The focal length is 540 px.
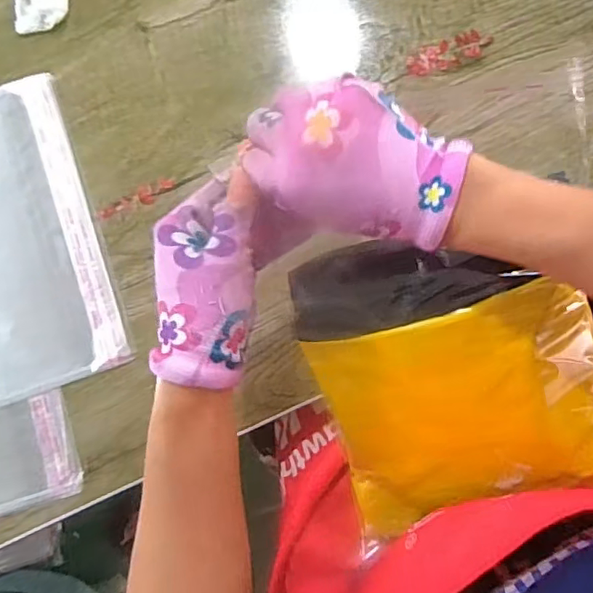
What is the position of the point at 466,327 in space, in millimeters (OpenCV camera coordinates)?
(112, 20, 341)

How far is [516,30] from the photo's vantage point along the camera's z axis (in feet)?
1.439

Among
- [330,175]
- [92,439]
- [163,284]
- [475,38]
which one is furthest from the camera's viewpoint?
[92,439]

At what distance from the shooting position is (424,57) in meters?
0.450

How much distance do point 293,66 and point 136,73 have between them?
0.141m

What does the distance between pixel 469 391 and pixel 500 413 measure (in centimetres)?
3.0

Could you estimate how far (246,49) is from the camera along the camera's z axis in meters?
0.487

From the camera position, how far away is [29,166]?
51.7cm

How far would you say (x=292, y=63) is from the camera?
47.6 cm

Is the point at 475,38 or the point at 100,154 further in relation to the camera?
the point at 100,154

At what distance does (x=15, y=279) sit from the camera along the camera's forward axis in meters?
0.514

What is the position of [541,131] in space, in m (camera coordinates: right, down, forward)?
(0.207, -0.139, 0.429)

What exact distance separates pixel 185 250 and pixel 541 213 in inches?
7.77

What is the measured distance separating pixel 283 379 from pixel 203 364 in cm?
15.8

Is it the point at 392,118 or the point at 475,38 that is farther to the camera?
the point at 475,38

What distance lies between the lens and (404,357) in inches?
14.25

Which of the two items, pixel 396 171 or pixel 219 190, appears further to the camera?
pixel 219 190

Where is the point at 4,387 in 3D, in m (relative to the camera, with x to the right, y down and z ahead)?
(-0.241, 0.077, 0.507)

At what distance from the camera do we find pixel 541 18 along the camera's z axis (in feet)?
1.430

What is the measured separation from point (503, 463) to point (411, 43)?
35.1cm

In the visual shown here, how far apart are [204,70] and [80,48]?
0.118 metres

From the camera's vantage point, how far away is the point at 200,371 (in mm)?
313

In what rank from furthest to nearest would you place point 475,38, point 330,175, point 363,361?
point 475,38 → point 363,361 → point 330,175
